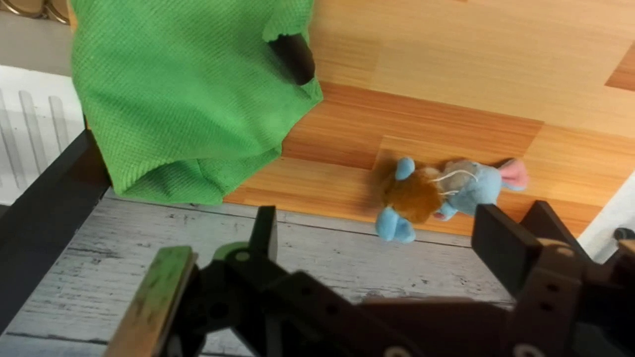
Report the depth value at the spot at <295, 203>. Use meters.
Around 0.285m.
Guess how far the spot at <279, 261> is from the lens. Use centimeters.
Depth: 25.3cm.
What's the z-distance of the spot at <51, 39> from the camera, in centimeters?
Its depth is about 26.3cm.
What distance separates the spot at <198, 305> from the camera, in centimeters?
Close to 10.0cm.
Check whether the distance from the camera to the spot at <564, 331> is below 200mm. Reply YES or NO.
YES
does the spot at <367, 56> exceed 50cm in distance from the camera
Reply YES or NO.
NO
